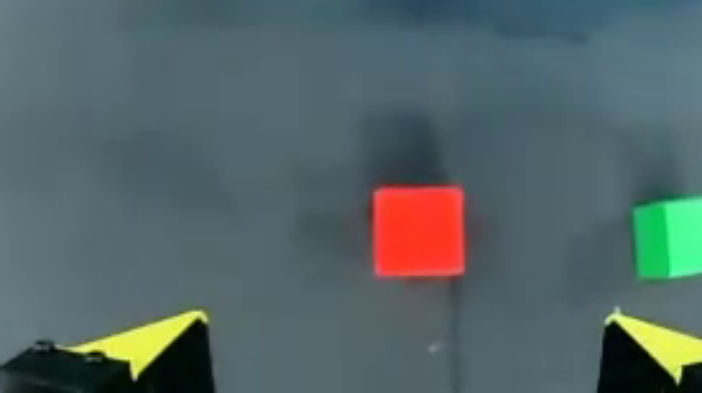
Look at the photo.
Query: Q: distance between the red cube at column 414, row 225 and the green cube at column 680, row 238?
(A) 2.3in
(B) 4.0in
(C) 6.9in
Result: B
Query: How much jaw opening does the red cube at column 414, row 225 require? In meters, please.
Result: 0.031m
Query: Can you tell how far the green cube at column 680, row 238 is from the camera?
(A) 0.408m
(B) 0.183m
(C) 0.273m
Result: B
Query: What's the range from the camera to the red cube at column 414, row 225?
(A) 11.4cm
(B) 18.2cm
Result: B
